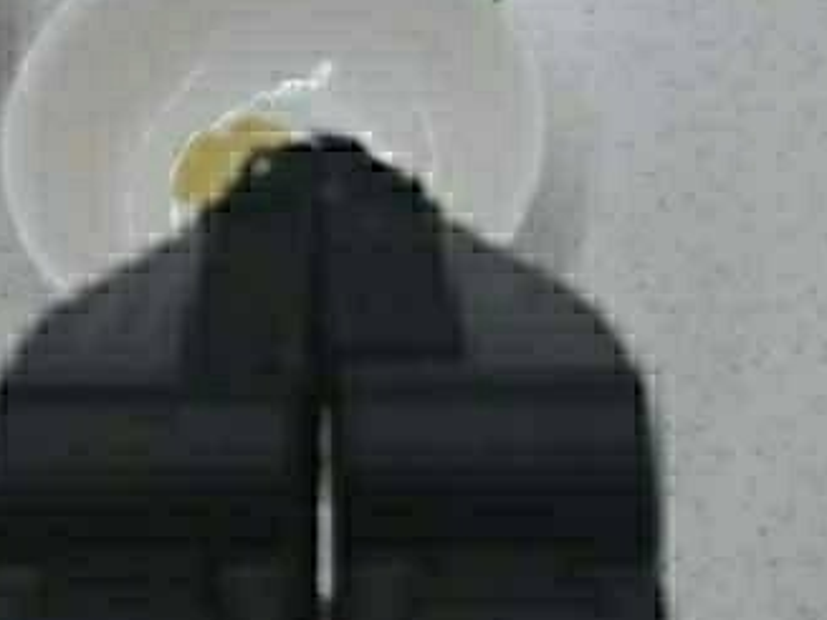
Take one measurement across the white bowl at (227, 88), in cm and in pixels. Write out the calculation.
Actual size: about 14.0 cm
Edge pixels: (7, 112), (533, 56)
Apparent size = sqrt((533 - 7)^2 + (112 - 56)^2) = 529 px
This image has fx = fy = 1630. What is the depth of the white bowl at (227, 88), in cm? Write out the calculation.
Distance = focal length * actual size / apparent size = 1630 * 14.0 / 529 = 43.1 cm
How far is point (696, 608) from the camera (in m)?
0.390
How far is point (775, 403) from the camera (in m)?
0.412
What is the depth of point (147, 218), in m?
0.445
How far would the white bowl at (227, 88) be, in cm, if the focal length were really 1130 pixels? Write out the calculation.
Distance = focal length * actual size / apparent size = 1130 * 14.0 / 529 = 29.9 cm
